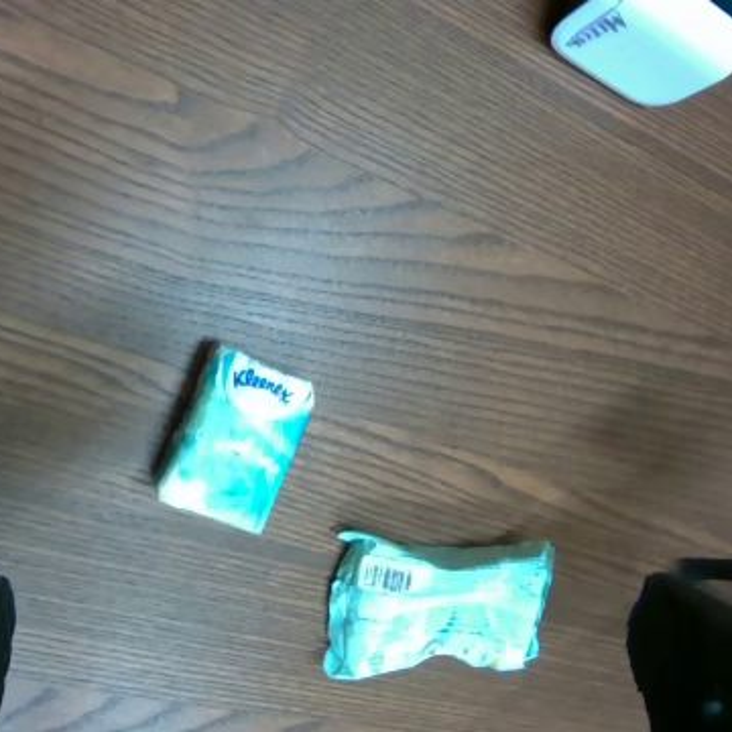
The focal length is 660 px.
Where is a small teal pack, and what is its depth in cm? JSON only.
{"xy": [240, 430], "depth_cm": 29.6}
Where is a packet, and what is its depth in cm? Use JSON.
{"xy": [425, 600], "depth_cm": 33.8}
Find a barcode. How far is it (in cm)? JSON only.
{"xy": [381, 578], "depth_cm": 33.0}
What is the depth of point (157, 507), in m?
0.318
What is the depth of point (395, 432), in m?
0.355
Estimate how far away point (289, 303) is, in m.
0.329
